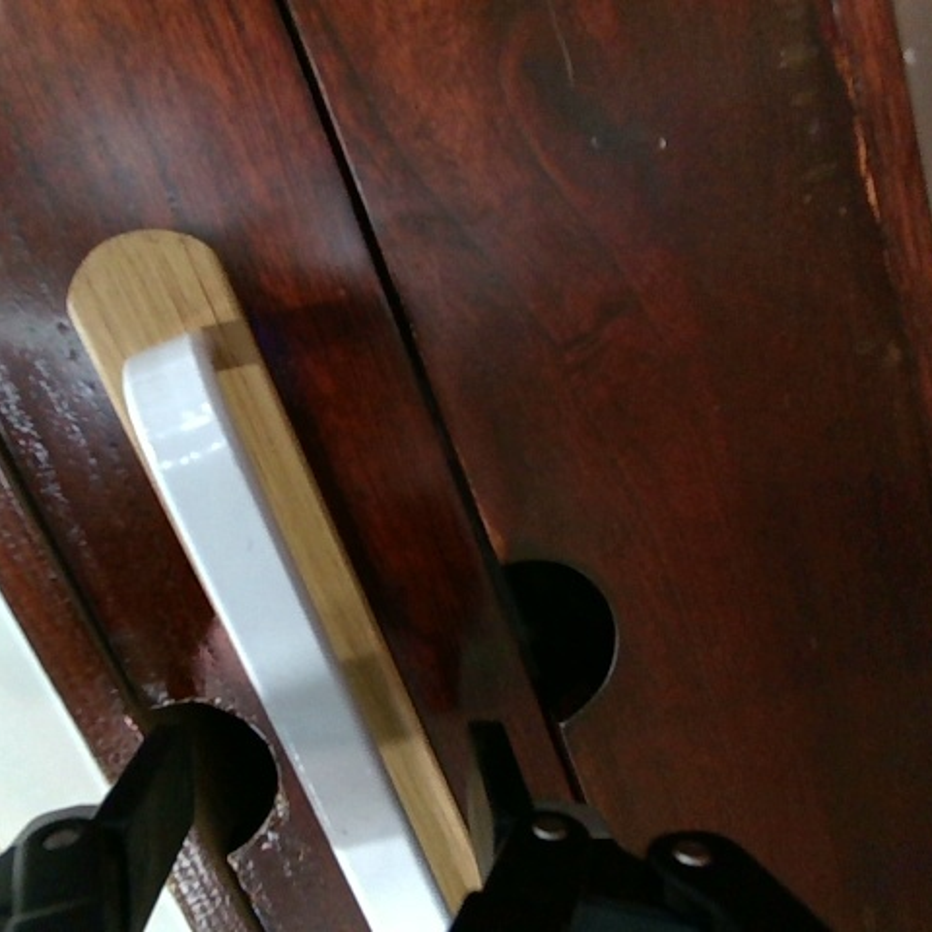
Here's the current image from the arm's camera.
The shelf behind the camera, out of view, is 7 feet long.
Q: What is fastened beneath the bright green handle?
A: The handle is white; a light wooden strip.
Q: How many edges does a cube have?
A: Twelve edges
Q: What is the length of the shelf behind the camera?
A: 7 feet
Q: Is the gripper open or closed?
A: It is open.
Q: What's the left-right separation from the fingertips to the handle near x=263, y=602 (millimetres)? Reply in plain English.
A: Best guess: 6 mm left.
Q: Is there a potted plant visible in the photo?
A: No, there is no potted plant visible.
